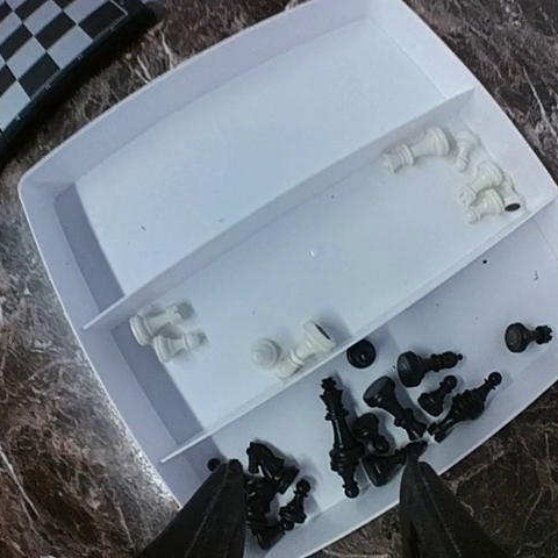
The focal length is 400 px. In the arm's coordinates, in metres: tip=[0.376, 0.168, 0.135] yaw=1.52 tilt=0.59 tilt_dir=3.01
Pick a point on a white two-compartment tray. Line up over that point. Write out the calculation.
White two-compartment tray: at (233, 191)
Where the gripper would land: (312, 405)
Error right in the image ≈ -0.046 m
Error up in the image ≈ 0.121 m
Image right, in the arm's axes = (cos(yaw), sin(yaw)) = (cos(1.52), sin(1.52)) = (0.051, 0.999)
Image up, in the arm's axes = (-sin(yaw), cos(yaw)) = (-0.999, 0.051)
Move = error right × image right + error up × image up = -0.046 × (0.051, 0.999) + 0.121 × (-0.999, 0.051) = (-0.123, -0.040) m
New position = tip + move = (0.376, 0.168) + (-0.123, -0.040) = (0.253, 0.128) m
Distance to move = √((-0.123)² + (-0.040)²) = 0.129 m
Lined up to begin with (within 0.02 m)? 0.129 ≥ 0.02, so no
